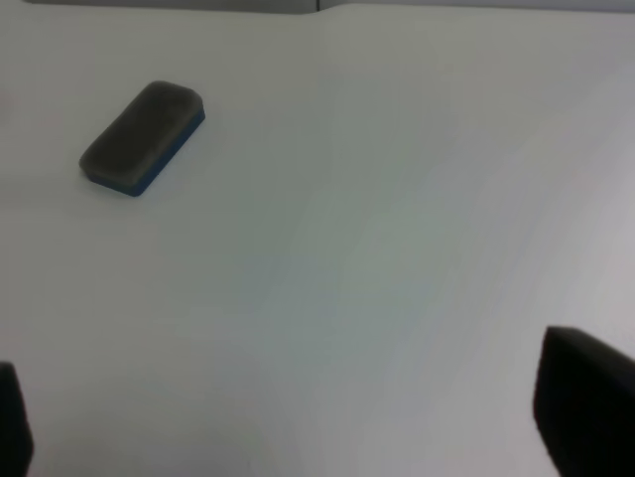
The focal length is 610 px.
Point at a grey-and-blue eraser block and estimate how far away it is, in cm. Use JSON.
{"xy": [124, 159], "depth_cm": 48.3}
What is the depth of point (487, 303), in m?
0.415
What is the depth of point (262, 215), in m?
0.466
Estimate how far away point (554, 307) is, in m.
0.411
